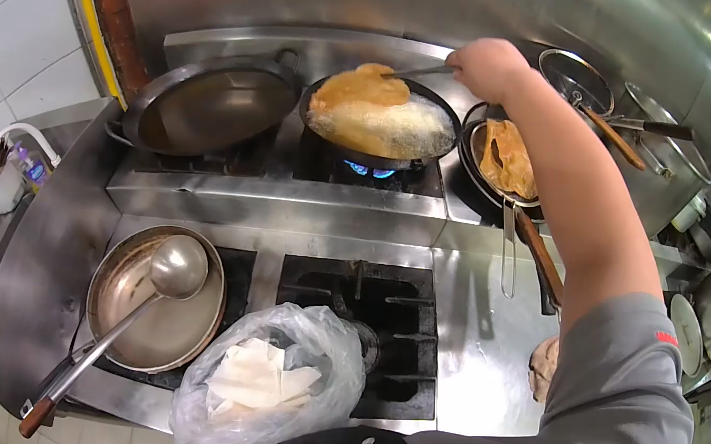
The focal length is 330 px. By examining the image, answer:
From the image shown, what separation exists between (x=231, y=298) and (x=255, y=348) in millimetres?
113

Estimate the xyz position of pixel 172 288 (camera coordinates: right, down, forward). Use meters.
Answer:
(-0.350, 0.122, 0.542)

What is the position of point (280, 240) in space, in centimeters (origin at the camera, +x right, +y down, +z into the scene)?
(-15.6, 3.9, 66.5)

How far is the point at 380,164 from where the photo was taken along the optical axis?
0.614 meters

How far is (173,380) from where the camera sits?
453mm

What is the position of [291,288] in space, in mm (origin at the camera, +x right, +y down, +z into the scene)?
(-121, 126, 600)

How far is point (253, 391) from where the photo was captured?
425mm

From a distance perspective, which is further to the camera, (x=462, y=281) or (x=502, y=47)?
(x=462, y=281)

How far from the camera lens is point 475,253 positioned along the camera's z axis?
0.714 meters

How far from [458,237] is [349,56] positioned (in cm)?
62.5

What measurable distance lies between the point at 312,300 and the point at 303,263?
0.084m

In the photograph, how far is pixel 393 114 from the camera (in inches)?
25.72

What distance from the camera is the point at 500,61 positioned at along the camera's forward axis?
31.7 cm

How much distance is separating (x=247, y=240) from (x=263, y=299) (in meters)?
0.135

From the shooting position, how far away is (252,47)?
73.9 cm

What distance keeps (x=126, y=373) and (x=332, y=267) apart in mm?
462

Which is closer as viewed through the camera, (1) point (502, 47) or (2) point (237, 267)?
(1) point (502, 47)

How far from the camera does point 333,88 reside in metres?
0.520

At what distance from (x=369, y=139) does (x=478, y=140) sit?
0.910 feet

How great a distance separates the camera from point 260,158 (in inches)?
25.68
